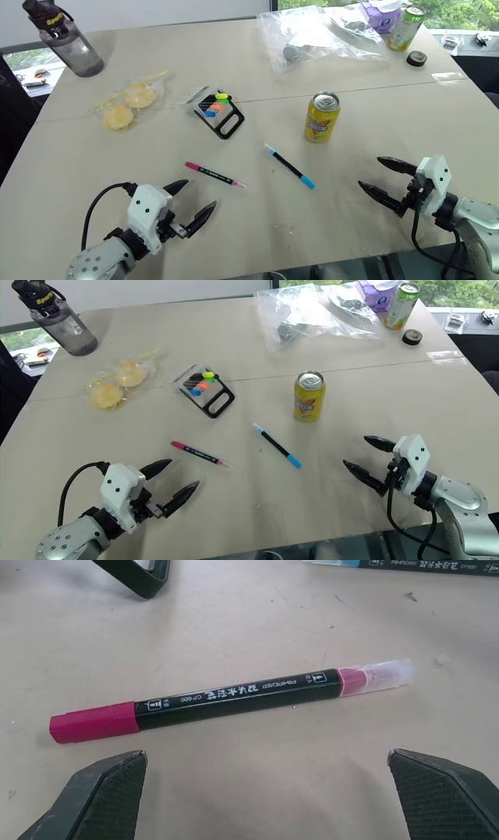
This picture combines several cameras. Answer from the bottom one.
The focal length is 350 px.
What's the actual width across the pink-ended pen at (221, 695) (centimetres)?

1.0

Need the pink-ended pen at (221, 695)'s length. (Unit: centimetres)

13.9

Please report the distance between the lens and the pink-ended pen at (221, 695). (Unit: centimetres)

12.9

